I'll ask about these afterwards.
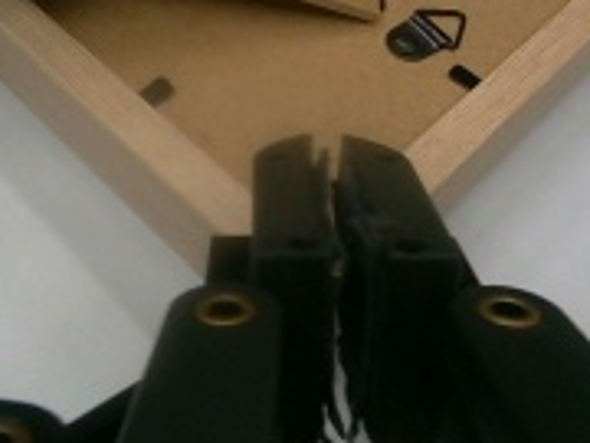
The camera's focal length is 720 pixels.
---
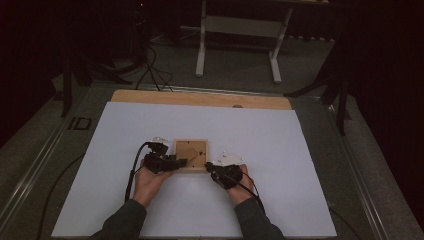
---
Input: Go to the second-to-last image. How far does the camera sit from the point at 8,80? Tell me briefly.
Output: In camera coordinates, the point at 8,80 has a depth of 6.1in.
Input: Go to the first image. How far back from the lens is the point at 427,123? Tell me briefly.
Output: The range from the camera to the point at 427,123 is 4.9in.
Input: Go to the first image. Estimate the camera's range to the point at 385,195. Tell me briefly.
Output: The camera sees the point at 385,195 at a depth of 3.3in.
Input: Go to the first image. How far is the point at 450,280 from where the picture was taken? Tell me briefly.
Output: The camera is separated from the point at 450,280 by 2.9in.
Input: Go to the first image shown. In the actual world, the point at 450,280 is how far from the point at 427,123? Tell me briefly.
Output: The Euclidean distance from the point at 450,280 to the point at 427,123 measures 2.3in.
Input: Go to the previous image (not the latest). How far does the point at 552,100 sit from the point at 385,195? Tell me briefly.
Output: The point at 385,195 and the point at 552,100 are 3.4in apart.
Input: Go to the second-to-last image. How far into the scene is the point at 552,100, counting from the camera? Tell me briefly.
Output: Seen from the camera, the point at 552,100 lies at a depth of 6.1in.
